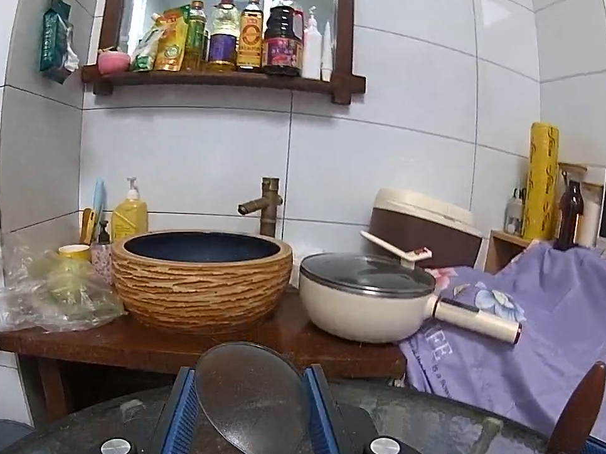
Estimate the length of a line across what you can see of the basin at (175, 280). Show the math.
Actual size ≈ 33.4 cm
Opposite edges: (115, 281), (288, 281)
Size in pixels = 288 - 115 = 173 px
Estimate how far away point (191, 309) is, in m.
0.672
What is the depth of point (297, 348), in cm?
68.7
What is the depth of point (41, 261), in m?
0.702
